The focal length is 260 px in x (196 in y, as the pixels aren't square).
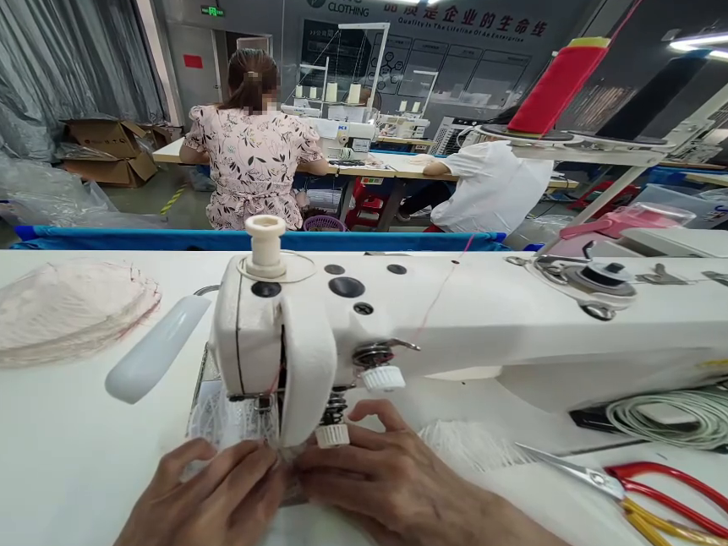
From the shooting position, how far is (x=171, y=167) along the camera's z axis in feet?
8.24

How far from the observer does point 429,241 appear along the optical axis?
2.378 feet

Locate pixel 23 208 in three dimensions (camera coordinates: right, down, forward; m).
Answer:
(-1.271, -0.325, 0.753)

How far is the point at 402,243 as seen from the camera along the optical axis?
2.258ft

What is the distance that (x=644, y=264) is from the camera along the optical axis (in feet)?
0.73

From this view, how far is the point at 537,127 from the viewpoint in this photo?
1.215 feet

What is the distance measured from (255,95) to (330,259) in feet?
3.01

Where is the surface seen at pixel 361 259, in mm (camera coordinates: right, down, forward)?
(-2, -10, 152)

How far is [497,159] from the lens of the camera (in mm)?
1147

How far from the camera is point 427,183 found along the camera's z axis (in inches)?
63.43

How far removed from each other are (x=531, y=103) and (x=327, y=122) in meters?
1.09

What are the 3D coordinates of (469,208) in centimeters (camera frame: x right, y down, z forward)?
(47.3, -39.8, 132.0)

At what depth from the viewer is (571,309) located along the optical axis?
6.22 inches

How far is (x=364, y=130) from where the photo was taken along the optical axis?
122.0cm
